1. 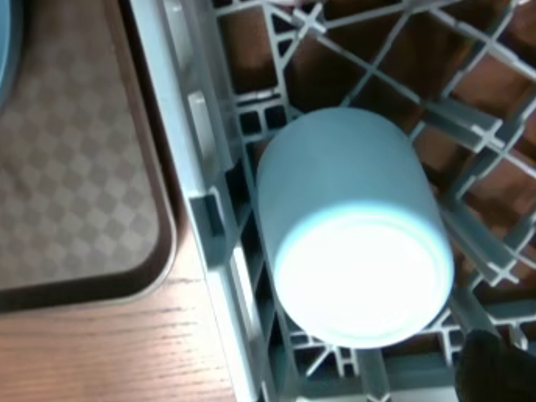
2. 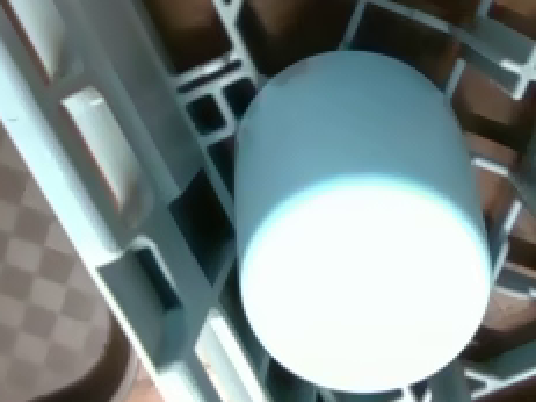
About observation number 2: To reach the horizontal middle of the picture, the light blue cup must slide left.
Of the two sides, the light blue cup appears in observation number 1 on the right.
